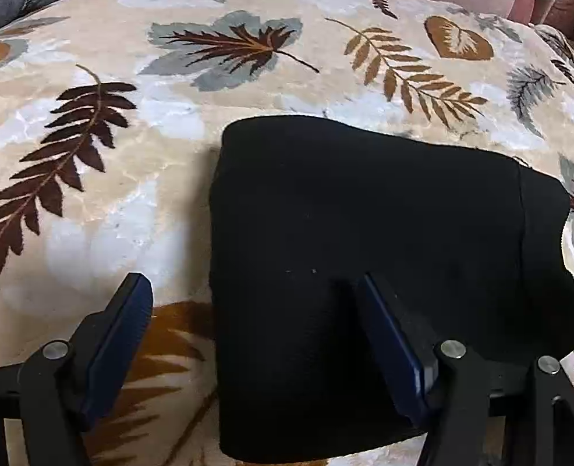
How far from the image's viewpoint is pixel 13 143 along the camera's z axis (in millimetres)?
182

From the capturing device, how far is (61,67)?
225 mm

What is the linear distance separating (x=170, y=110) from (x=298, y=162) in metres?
0.12

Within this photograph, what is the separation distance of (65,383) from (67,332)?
0.09 m

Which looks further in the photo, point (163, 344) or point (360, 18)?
point (360, 18)

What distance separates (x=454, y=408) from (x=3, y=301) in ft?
0.62

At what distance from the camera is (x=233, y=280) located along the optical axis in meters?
0.13

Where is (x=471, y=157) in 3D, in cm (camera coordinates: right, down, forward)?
(10.3, -3.8, 17.7)

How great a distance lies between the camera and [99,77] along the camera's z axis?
229 millimetres

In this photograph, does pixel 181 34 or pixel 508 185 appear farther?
pixel 181 34

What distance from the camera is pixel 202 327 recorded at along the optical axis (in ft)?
0.53

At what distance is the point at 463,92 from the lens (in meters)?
0.32

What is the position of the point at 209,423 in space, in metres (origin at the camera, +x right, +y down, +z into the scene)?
(-0.031, 0.084, 0.138)

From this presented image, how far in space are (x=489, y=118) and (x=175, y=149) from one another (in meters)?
0.30

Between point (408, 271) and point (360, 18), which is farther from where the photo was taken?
point (360, 18)

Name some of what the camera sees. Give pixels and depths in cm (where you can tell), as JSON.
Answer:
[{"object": "blanket", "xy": [38, 175], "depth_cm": 17.8}, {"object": "black pants", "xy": [364, 268]}]

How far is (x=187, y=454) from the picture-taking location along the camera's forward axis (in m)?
0.13

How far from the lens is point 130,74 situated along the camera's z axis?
0.778 ft
